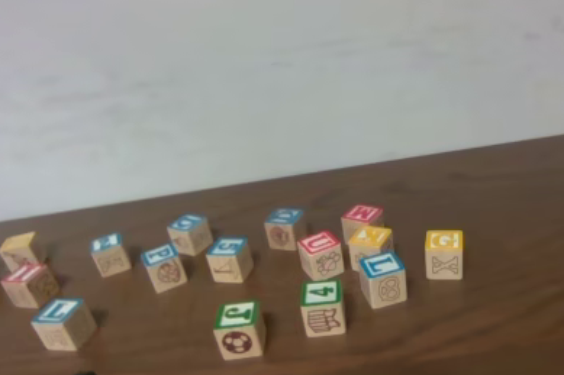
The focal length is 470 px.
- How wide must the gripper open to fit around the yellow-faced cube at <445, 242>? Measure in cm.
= 2.9
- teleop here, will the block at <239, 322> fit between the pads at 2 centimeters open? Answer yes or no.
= no
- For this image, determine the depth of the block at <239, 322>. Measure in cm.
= 33.5
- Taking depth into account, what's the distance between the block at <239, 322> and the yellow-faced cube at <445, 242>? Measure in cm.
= 17.6
